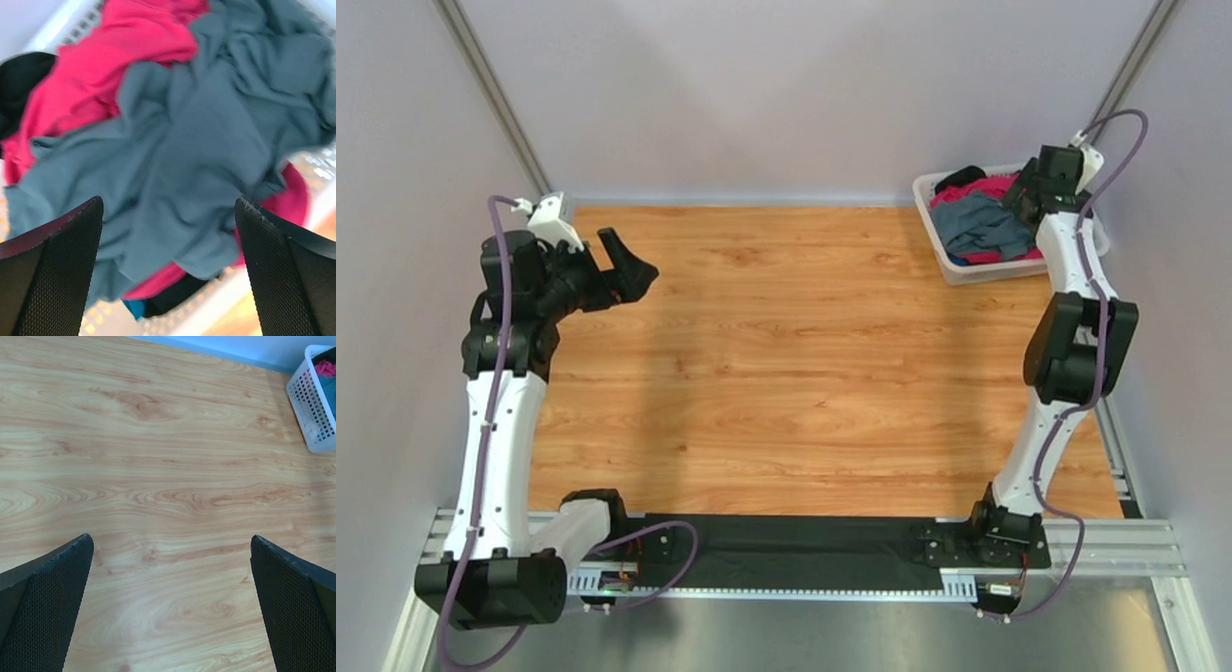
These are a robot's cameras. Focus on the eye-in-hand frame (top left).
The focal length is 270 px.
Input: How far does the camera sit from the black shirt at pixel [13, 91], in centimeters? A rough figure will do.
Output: 22 centimeters.
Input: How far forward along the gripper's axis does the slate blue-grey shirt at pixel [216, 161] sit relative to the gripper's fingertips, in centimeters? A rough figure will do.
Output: 4 centimeters.
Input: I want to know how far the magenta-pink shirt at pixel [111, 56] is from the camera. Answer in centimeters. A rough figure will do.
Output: 21 centimeters.
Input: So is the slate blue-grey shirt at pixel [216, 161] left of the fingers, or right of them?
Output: Right.
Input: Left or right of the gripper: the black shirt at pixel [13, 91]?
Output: Left.
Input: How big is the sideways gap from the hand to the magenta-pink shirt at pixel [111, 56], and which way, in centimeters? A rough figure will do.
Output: Left 5 centimeters.
